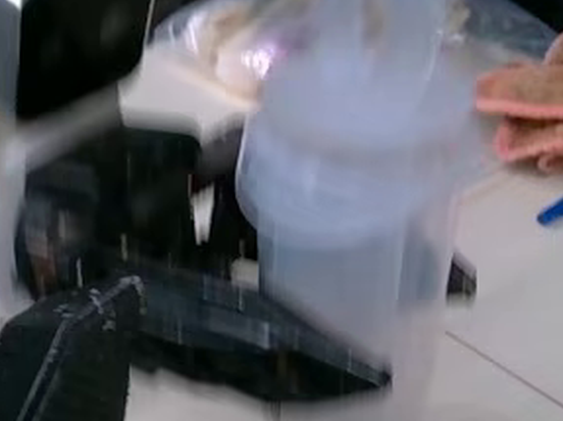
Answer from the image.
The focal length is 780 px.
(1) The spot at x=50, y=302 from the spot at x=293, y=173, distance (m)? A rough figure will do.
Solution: 0.07 m.
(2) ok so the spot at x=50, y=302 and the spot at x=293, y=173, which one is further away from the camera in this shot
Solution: The spot at x=293, y=173.
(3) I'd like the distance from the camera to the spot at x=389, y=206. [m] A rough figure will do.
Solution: 0.14 m.
